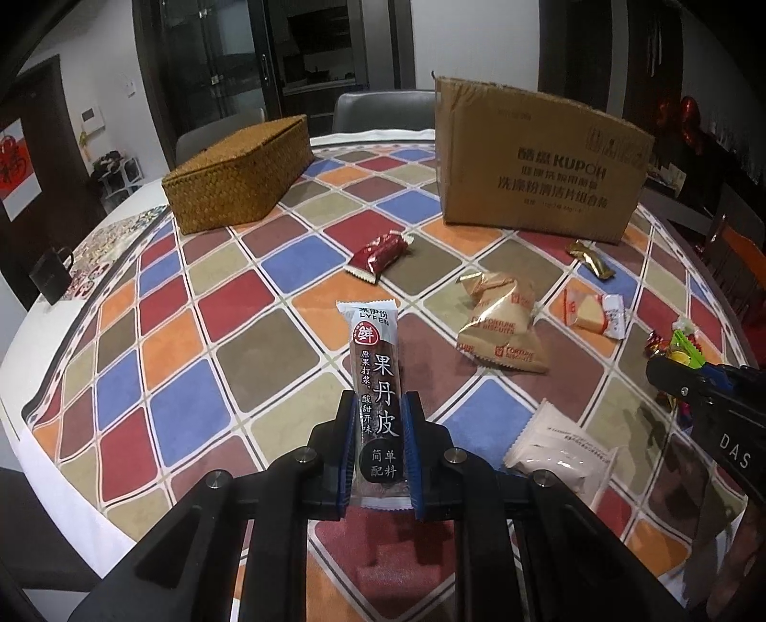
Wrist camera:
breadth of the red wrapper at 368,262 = 3 centimeters
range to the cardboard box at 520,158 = 22 centimeters
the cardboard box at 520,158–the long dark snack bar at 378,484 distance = 28 centimeters
